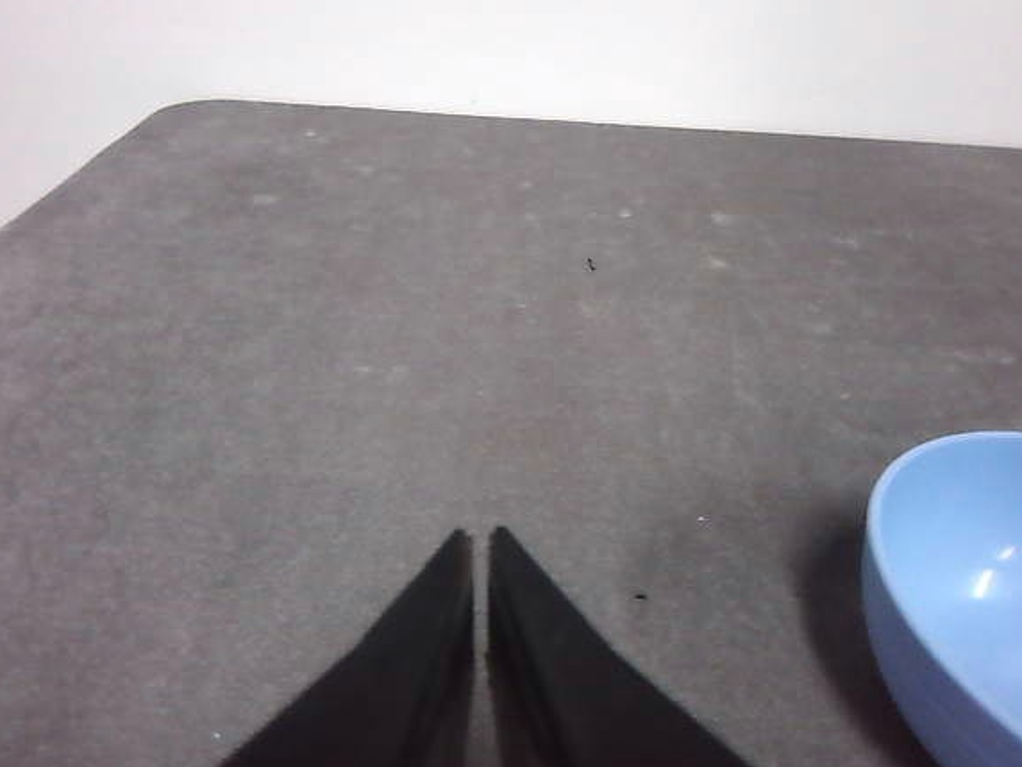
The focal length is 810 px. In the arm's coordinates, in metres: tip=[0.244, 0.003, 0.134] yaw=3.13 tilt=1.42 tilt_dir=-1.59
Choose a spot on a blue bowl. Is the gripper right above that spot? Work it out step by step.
Blue bowl: pixel (965, 594)
Going straight down, the gripper lands: below the image
Gap right in the image ~ 0.161 m
Gap up in the image ~ 0.102 m
Image right, in the arm's axes = (cos(yaw), sin(yaw)) = (cos(3.13), sin(3.13)) = (-1.000, 0.012)
Image up, in the arm's axes = (-sin(yaw), cos(yaw)) = (-0.012, -1.000)
Move = gap right * image right + gap up * image up = 0.161 * (-1.000, 0.012) + 0.102 * (-0.012, -1.000) = (-0.162, -0.100) m
Target = tip + move = (0.244, 0.003) + (-0.162, -0.100) = (0.082, -0.097) m
Length of the move = sqrt((-0.162)**2 + (-0.100)**2) = 0.190 m
Lined up (within 0.02 m)? 0.190 >= 0.02, so no
